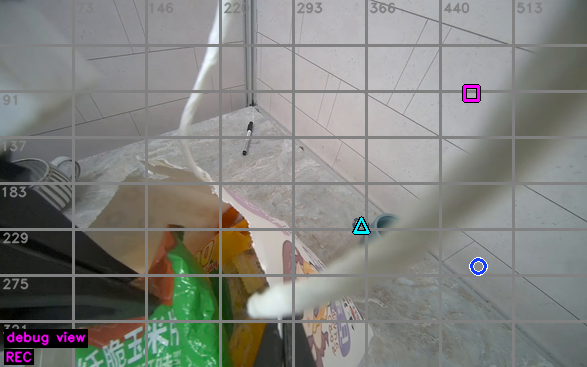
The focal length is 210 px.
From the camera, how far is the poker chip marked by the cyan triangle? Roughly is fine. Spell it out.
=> nineteen inches
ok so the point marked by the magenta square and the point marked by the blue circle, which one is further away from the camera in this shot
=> the point marked by the blue circle
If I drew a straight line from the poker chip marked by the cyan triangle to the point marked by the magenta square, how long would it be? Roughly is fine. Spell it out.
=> eleven inches
